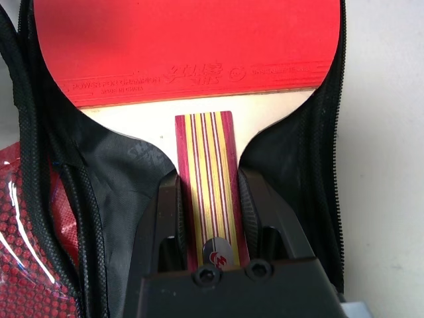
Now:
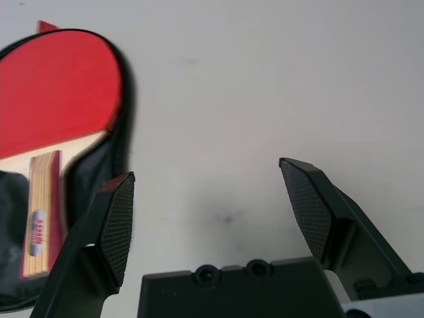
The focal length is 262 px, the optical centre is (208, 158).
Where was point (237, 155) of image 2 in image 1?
out of view
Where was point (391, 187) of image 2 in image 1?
out of view
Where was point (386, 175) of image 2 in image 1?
out of view
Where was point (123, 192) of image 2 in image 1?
on the gripper
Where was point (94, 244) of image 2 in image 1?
on the gripper
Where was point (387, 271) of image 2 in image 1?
on the gripper
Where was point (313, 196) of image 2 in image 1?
on the gripper
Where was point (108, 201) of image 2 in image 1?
on the gripper
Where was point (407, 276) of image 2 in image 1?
on the gripper
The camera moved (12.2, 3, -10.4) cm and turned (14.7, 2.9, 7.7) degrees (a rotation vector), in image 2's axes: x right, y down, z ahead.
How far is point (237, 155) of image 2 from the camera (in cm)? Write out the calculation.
Match in image 1: out of view, so can't triangulate
Estimated depth ≈ 22.3 cm
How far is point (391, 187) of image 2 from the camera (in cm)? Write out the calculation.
Match in image 1: out of view, so can't triangulate
Estimated depth ≈ 19.8 cm
